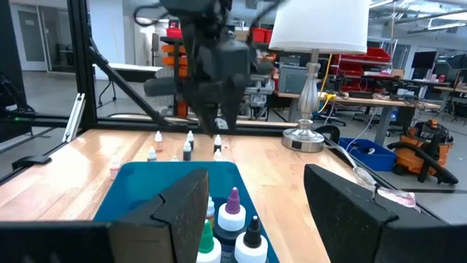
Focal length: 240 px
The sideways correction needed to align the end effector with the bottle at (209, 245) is 1 inch left.
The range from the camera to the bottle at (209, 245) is 7 inches.
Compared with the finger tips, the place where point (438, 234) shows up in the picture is lower.
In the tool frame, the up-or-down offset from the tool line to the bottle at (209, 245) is 4 inches down.
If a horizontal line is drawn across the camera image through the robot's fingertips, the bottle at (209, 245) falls below it.
